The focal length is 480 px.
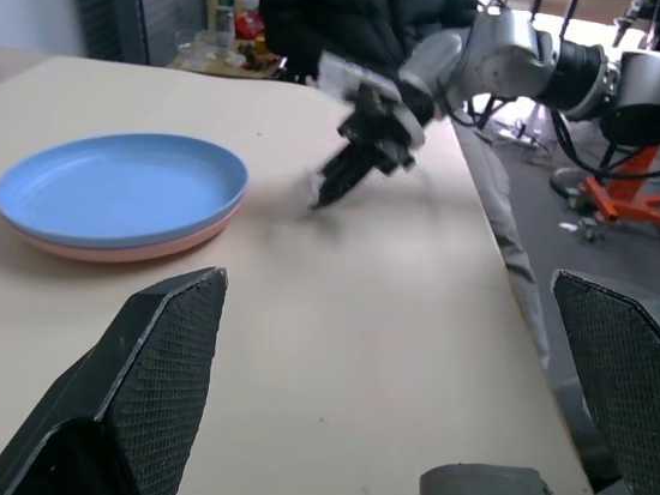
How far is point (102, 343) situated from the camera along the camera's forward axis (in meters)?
0.069

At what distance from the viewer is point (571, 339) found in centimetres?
9.1

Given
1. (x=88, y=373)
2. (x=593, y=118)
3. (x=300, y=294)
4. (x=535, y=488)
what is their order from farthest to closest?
(x=593, y=118) → (x=300, y=294) → (x=535, y=488) → (x=88, y=373)

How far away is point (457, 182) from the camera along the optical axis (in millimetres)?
505

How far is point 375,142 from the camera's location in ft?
1.281

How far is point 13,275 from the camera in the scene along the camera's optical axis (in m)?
0.335

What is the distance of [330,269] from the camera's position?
370mm

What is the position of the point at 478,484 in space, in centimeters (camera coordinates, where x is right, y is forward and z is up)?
(6.7, 21.1, -10.7)

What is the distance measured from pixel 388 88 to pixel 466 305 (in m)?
0.184

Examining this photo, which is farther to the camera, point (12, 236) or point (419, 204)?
point (419, 204)

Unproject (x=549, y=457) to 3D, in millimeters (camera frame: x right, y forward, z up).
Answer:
(122, 258, -117)

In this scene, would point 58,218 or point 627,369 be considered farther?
point 58,218

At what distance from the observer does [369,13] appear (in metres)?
1.019

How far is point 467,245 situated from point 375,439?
0.704 ft

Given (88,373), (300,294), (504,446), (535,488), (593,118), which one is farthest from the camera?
(593,118)

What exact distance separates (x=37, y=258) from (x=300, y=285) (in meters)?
0.194

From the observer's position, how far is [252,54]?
1.263 metres

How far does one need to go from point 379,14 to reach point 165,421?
1111 mm

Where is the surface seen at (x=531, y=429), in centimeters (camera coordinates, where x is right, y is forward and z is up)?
(11.7, 27.1, -10.7)

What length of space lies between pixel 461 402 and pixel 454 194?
25.4cm

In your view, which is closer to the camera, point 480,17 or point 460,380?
point 460,380

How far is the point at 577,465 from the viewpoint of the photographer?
25.5cm

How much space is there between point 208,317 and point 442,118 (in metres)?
0.388
